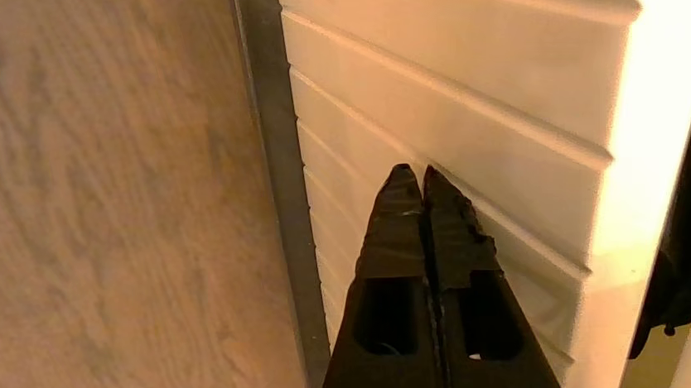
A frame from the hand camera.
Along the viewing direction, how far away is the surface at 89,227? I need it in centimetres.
47.0 centimetres
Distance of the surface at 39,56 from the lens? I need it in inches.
15.8 inches
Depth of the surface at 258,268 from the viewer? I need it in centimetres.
56.1 centimetres
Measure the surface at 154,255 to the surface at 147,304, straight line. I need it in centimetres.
5.5 centimetres
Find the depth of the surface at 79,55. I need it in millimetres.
411 millimetres
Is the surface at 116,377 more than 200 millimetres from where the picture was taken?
Yes
